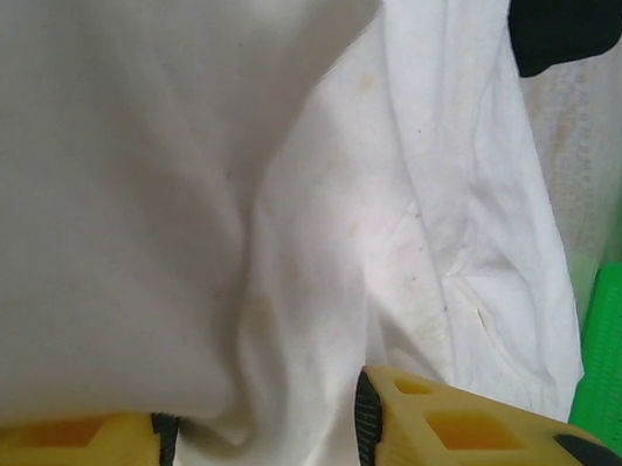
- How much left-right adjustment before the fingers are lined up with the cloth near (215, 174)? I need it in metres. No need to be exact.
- It's 0.01 metres left.
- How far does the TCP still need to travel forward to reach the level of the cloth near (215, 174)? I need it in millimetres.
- Roughly 26 millimetres ahead of the tips.
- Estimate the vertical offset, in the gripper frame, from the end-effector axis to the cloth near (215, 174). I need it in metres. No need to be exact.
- You'd move 0.04 metres up.
